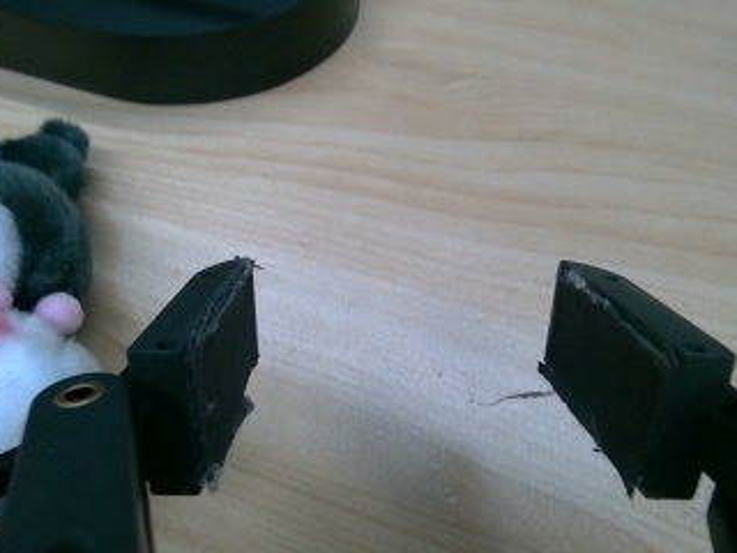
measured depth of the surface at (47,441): 2.3 inches
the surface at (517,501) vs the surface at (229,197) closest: the surface at (517,501)
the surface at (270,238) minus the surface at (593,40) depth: -2.6 inches
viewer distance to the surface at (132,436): 2.3 inches
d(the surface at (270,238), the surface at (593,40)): 7.0 inches
